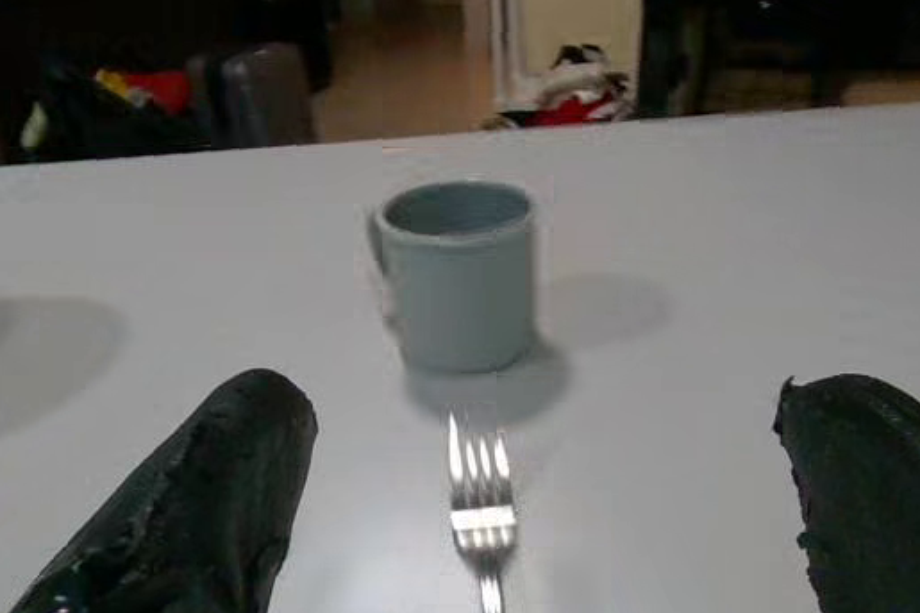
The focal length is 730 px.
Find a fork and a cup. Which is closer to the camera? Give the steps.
Fork: pixel (483, 517), depth ≈ 28.6 cm
Cup: pixel (451, 243), depth ≈ 32.8 cm
Comparison: 28.6 < 32.8
Closer: fork
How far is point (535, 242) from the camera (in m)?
0.361
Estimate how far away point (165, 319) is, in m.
0.437
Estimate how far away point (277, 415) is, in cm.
9.0
